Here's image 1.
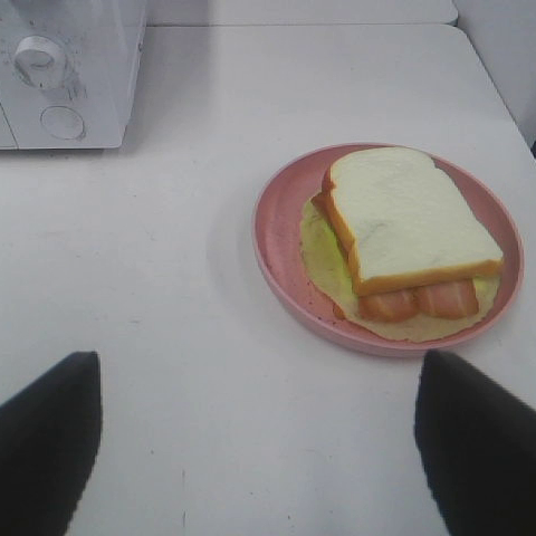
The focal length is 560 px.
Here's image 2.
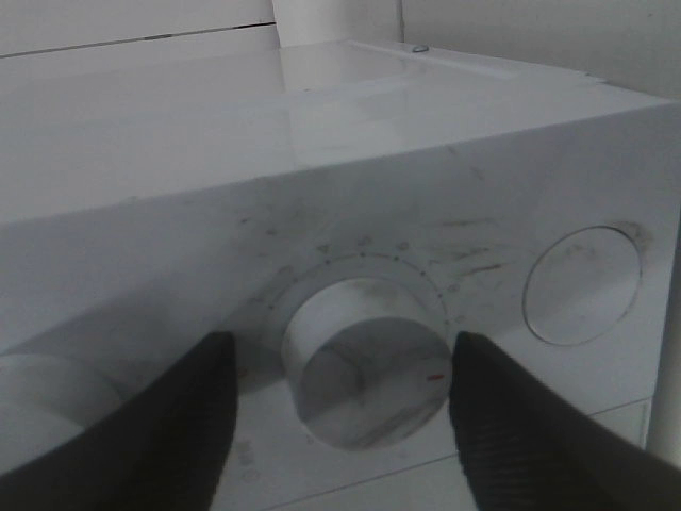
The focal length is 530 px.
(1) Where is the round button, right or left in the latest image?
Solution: right
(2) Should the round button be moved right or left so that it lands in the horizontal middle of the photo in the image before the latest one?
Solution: right
